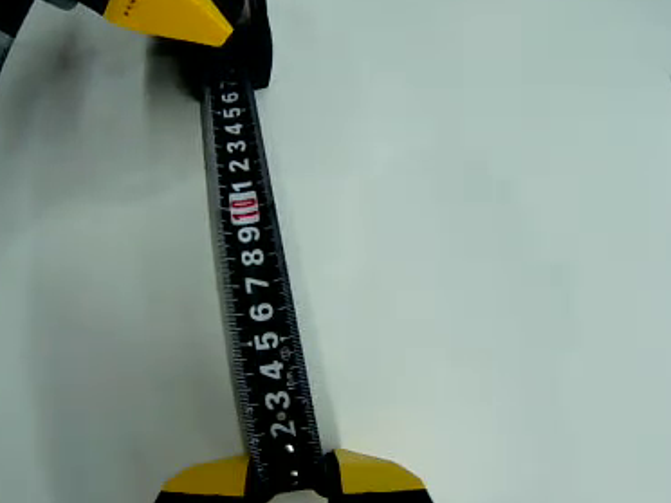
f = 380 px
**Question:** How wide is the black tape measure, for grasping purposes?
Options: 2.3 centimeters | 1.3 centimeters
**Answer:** 2.3 centimeters

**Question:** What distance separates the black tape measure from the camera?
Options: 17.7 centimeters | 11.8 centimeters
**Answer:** 11.8 centimeters

